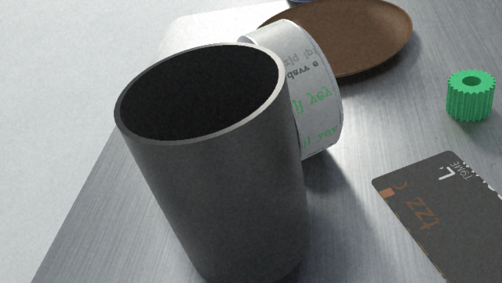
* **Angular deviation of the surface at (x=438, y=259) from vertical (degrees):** 90
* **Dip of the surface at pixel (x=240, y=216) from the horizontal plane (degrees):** 89
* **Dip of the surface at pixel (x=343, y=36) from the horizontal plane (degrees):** 0
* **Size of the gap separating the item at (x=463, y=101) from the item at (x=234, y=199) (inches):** 4.7
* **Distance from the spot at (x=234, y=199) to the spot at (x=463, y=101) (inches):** 6.9
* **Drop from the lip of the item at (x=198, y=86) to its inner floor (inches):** 3.8
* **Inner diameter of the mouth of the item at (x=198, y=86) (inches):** 2.7
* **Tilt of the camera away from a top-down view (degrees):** 51
